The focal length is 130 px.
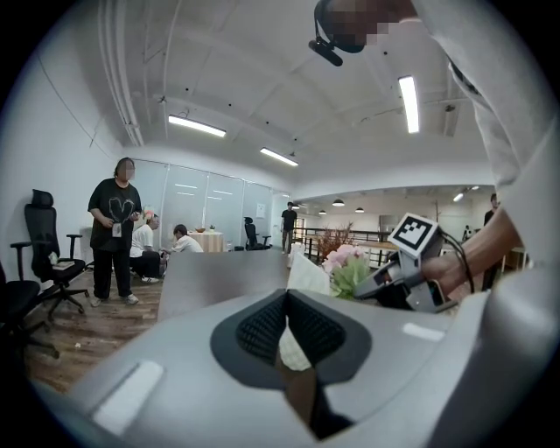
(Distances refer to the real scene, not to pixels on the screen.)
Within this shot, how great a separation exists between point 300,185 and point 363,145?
2626 millimetres

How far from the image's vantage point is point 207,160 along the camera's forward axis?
3143 mm

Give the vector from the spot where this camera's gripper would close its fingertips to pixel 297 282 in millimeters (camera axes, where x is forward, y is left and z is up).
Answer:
(52, -11, -23)

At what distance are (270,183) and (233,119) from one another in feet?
7.792

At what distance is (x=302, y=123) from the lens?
9.701 feet

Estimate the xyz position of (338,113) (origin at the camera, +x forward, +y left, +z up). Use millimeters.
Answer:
(2404, -1281, 2568)

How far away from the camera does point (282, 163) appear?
4865 millimetres

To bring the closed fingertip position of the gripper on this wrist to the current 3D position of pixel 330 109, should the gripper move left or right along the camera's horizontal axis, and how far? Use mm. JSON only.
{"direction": "right", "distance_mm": 1053}

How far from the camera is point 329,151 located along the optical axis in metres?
4.075

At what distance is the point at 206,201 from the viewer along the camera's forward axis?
10.382ft

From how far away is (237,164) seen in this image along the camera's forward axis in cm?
371.9

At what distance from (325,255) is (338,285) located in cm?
33.1

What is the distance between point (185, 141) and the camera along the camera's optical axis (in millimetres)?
2689

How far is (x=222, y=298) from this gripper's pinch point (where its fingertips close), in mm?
363

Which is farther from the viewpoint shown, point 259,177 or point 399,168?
point 259,177

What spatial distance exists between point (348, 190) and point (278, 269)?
12.335 feet

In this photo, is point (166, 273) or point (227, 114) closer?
point (166, 273)

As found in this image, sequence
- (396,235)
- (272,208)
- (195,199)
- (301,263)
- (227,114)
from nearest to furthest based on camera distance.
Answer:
(301,263) → (396,235) → (227,114) → (195,199) → (272,208)

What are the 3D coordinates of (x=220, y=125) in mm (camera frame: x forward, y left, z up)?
(2828, 1667, 2604)

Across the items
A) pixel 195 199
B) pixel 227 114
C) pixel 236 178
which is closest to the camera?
pixel 227 114

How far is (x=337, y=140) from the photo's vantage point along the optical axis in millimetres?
3416

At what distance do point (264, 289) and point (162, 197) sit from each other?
3529mm

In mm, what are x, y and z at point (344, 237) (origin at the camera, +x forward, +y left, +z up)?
(553, -272, -62)

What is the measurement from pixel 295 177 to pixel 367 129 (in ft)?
10.410

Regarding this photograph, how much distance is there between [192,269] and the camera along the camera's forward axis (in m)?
0.545

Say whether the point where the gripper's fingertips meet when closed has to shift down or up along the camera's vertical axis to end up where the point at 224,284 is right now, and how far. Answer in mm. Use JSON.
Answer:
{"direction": "down", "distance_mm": 180}

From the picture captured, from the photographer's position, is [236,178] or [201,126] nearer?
[201,126]
